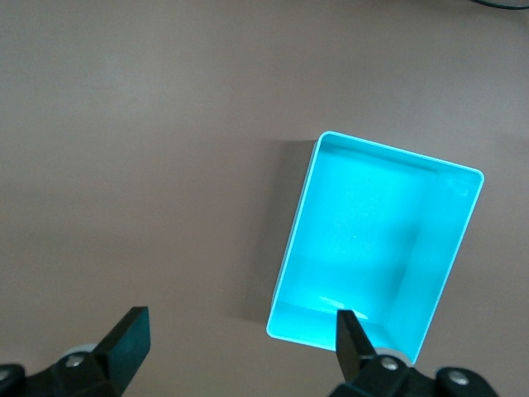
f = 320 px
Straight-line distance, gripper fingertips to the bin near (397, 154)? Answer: 0.399 m
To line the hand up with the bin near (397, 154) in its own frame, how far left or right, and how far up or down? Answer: 0.210 m right, 0.091 m up
